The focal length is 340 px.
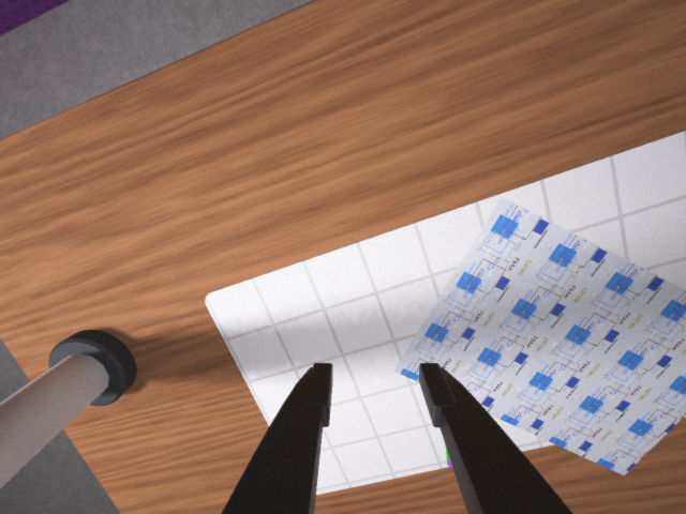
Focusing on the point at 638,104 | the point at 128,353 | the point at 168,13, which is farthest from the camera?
the point at 168,13

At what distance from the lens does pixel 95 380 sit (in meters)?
0.359

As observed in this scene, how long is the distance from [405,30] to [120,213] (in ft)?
1.046

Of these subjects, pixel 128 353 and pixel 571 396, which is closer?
pixel 571 396

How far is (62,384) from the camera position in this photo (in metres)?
0.329

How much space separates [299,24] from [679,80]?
31.3cm

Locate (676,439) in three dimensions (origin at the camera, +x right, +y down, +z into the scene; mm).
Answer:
(368, 201, 371)

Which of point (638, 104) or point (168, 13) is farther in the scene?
point (168, 13)

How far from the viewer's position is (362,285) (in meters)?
0.343

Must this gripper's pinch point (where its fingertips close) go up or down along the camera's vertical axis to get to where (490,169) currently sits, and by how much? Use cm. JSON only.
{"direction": "up", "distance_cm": 12.9}

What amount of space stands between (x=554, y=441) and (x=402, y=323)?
0.227 m

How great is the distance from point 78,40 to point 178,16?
1.197ft

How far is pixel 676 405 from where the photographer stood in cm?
35.6

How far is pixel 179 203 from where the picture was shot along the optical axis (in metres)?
0.335

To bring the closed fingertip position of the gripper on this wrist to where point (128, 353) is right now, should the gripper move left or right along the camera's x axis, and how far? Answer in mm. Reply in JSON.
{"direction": "left", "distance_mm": 261}

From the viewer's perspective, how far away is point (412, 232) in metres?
0.323

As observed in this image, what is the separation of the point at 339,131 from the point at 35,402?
365mm

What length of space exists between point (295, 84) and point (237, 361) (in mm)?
294

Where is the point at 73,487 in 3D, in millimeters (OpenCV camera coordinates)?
(-1428, 1224, 1784)

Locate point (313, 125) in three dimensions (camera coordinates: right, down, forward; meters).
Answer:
(-0.027, -0.119, 0.304)

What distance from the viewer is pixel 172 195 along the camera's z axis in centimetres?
33.3

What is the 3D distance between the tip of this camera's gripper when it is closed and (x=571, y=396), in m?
0.333

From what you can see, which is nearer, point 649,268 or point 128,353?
point 649,268

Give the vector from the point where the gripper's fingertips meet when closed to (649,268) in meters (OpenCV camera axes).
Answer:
(0.273, -0.039, 0.170)

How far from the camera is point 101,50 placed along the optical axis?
114.5 cm

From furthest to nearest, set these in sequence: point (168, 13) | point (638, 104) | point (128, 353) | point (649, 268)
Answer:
point (168, 13)
point (128, 353)
point (649, 268)
point (638, 104)

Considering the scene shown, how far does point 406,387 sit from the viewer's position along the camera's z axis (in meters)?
0.375
